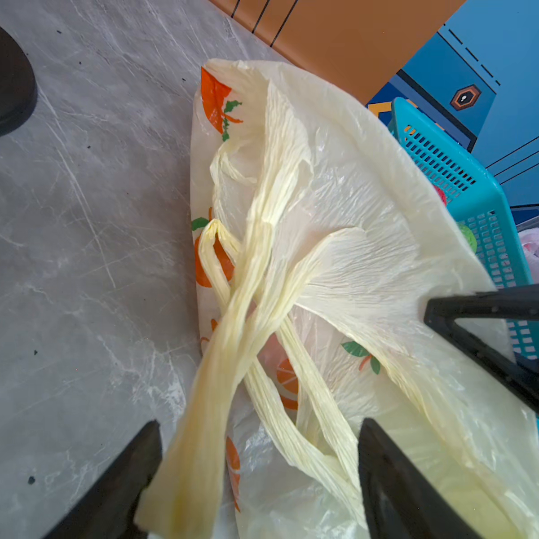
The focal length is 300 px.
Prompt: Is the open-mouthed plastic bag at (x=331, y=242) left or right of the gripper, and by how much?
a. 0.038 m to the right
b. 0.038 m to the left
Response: a

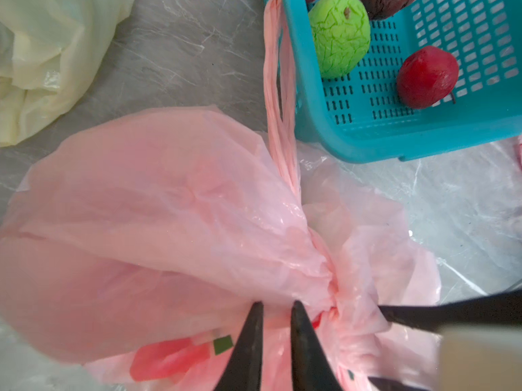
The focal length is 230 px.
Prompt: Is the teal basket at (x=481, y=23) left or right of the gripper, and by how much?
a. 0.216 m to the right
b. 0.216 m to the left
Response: a

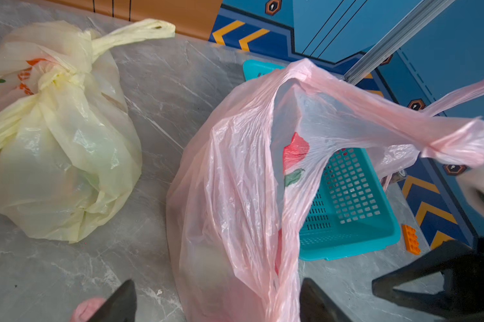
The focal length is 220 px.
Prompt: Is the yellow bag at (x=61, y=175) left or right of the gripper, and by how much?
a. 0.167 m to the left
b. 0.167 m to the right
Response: a

